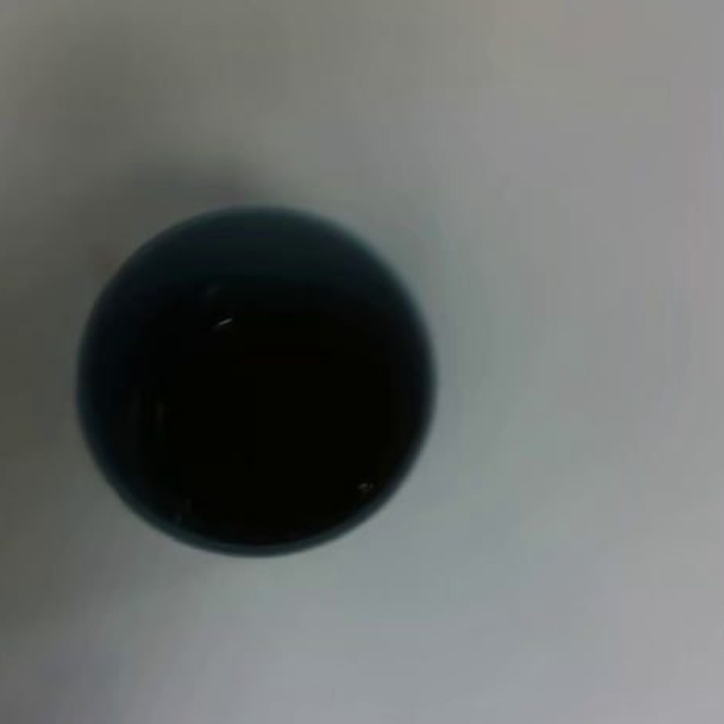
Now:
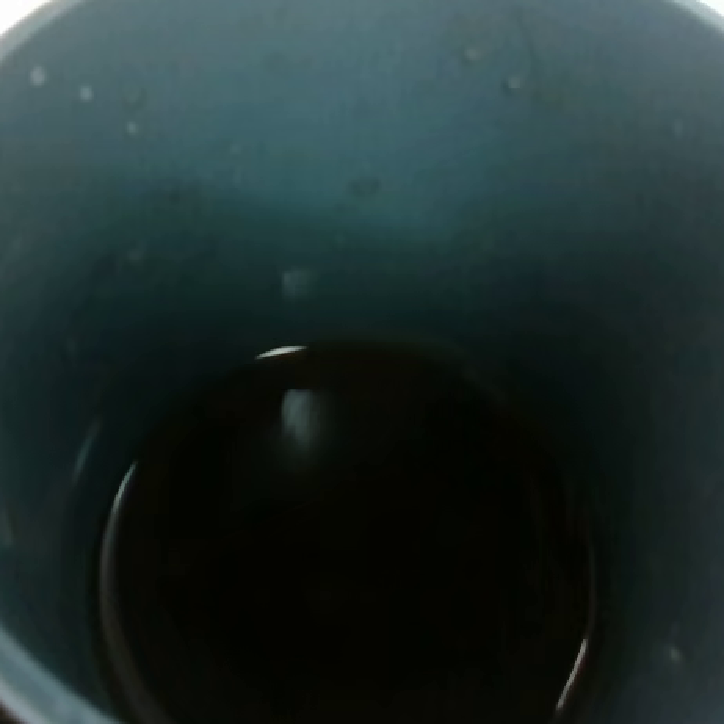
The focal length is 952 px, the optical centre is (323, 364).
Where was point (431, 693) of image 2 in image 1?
[338, 508]
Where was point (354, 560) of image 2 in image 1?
[295, 439]
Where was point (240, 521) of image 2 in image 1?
[230, 422]
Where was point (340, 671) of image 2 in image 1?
[290, 500]
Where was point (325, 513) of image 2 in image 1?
[277, 413]
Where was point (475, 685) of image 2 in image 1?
[361, 502]
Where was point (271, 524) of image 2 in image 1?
[247, 422]
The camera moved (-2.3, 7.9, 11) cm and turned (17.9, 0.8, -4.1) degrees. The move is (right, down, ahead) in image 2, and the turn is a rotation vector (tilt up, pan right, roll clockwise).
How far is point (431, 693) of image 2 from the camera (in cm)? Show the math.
In image 1: (338, 508)
Lens distortion: small
With the camera's turn undone = (338, 508) rotated by (-17.9, -0.8, 4.1) degrees = (303, 839)
Parallax in y = 839 - 693 = 146 px
Pixels from centre = 839 - 364 = 475 px
Depth = (focal length * move down - pixels from centre * move ahead) / parallax = (952 * 7.9 - 475 * 11) / 146 = (7520.8 - 5225) / 146 = 2295.8 / 146 = 15.7 cm
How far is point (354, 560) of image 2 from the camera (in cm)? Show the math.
In image 1: (295, 439)
Lens distortion: small
With the camera's turn undone = (295, 439) rotated by (-17.9, -0.8, 4.1) degrees = (262, 753)
Parallax in y = 753 - 560 = 193 px
Pixels from centre = 753 - 364 = 389 px
Depth = (focal length * move down - pixels from centre * move ahead) / parallax = (952 * 7.9 - 389 * 11) / 193 = (7520.8 - 4279) / 193 = 3241.8 / 193 = 16.8 cm
